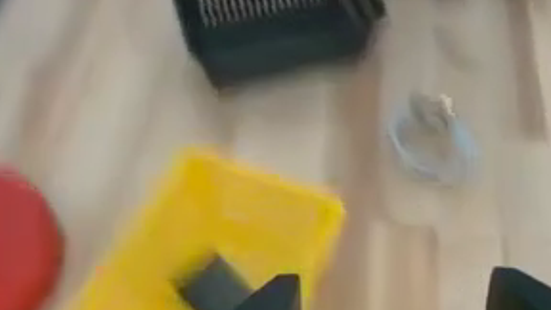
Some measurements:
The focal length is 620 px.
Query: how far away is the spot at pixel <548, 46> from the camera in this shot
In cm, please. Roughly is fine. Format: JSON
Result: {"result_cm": 52}
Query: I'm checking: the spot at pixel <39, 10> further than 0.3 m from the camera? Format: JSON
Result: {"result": true}
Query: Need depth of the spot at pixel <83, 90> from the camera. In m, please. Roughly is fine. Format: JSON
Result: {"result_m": 0.53}
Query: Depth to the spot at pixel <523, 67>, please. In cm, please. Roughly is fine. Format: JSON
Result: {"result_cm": 51}
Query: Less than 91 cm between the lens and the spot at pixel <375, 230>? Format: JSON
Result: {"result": true}
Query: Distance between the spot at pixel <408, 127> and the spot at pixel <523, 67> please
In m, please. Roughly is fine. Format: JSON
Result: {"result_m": 0.12}
